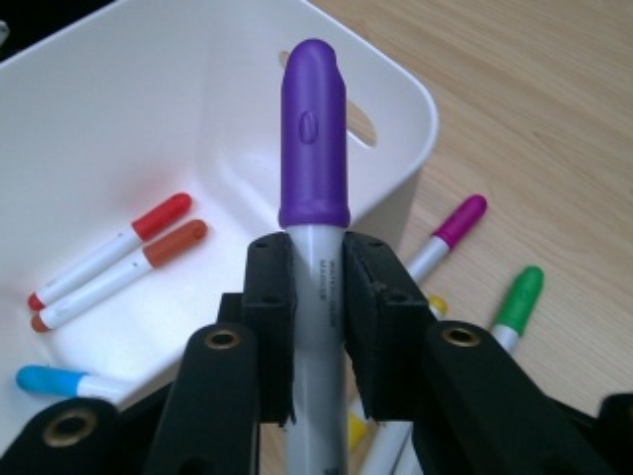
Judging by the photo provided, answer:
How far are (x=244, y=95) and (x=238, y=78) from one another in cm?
1.3

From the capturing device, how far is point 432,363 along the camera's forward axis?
6.8cm

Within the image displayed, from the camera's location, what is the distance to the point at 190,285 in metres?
0.292

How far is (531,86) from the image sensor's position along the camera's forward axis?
36.5 centimetres

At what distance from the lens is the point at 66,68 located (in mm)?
218

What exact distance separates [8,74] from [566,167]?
1.174 feet

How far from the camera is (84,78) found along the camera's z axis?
22.8cm

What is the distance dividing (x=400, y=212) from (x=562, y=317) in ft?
0.518

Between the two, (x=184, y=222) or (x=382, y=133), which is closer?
(x=382, y=133)

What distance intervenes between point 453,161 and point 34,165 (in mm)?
286

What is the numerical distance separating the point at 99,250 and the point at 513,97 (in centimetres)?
34.1

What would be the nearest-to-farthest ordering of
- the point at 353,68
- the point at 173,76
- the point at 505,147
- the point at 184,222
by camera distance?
the point at 353,68
the point at 173,76
the point at 184,222
the point at 505,147

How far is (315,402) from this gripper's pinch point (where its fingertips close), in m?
0.036

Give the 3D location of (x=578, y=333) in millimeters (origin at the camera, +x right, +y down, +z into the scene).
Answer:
(156, 57, 271)

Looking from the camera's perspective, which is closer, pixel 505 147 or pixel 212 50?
pixel 212 50

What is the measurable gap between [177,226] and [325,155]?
23.9 centimetres

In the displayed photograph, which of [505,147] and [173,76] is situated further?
[505,147]

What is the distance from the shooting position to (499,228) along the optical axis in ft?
1.003

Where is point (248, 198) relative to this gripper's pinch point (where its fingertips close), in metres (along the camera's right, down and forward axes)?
(-0.051, -0.036, 0.208)

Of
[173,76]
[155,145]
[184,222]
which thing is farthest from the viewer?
[184,222]

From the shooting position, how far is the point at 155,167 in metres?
0.301

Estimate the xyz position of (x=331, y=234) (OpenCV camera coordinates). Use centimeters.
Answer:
(0.3, -0.1, 9.6)

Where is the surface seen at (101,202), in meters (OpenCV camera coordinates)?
(-0.150, -0.024, 0.289)

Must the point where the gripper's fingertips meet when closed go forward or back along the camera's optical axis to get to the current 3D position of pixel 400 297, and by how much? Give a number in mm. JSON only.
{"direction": "back", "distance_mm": 37}

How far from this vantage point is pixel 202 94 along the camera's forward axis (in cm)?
28.3

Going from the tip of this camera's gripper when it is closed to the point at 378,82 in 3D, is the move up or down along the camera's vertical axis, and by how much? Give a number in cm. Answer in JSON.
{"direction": "up", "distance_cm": 7.4}

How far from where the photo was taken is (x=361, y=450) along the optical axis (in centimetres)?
24.5
